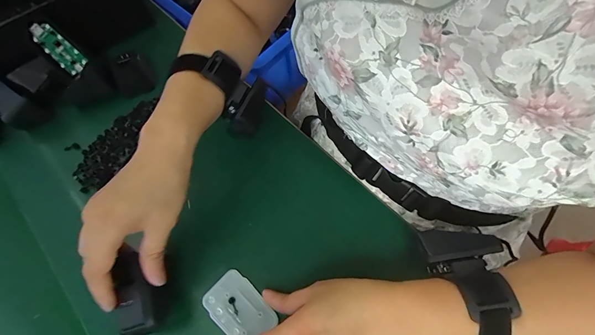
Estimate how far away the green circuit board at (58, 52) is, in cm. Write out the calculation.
Endpoints: (32, 24), (82, 71)
Actual size: about 8.8 cm
Size in the image = sqrt((82 - 32)^2 + (71 - 24)^2) = 69 px
Focal length: about 310 px
Distance from the camera = focal length * actual size / size in the image = 310 * 8.8 / 69 = 39.5 cm
